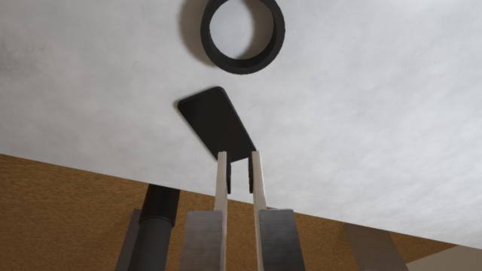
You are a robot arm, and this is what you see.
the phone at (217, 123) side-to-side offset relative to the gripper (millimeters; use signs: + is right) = -33
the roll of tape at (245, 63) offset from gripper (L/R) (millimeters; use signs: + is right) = 11
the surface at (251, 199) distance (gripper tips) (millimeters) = 428
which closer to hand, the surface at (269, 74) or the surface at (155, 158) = surface at (269, 74)
